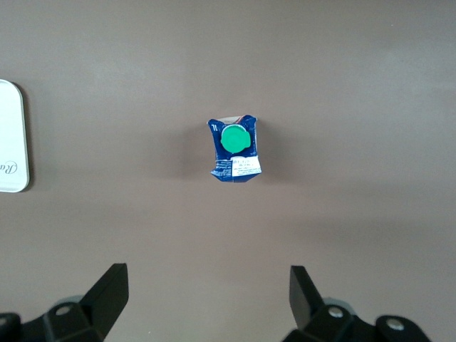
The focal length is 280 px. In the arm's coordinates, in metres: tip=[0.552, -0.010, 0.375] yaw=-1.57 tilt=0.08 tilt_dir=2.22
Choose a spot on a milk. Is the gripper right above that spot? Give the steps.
Milk: at (235, 149)
Spot straight below the gripper: (234, 171)
Gap right in the image ≈ 0.009 m
Gap up in the image ≈ 0.058 m
Image right, in the arm's axes = (cos(yaw), sin(yaw)) = (cos(-1.57), sin(-1.57)) = (0.001, -1.000)
Image up, in the arm's axes = (-sin(yaw), cos(yaw)) = (1.000, 0.001)
Move = gap right · image right + gap up · image up = 0.009 · (0.001, -1.000) + 0.058 · (1.000, 0.001) = (0.058, -0.009) m
New position = tip + move = (0.552, -0.010) + (0.058, -0.009) = (0.610, -0.019) m
Distance to move = √(0.058² + (-0.009)²) = 0.059 m
Lined up (within 0.02 m)? 0.059 ≥ 0.02, so no
